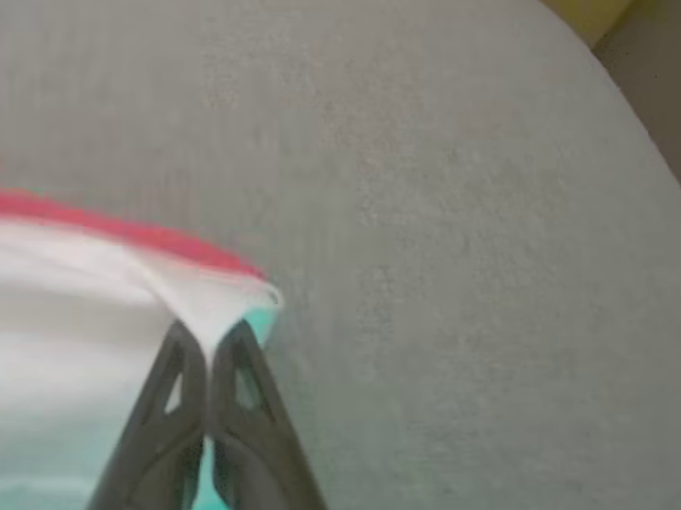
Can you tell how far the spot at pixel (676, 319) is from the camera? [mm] Roughly 278 mm.
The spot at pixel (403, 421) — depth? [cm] Roughly 20.3 cm.
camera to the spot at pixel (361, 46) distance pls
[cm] Roughly 31.0 cm.
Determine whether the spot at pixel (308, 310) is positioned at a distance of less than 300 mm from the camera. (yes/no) Yes.
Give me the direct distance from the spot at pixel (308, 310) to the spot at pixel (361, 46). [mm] Roughly 158 mm.
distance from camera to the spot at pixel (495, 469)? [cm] Roughly 20.6 cm.
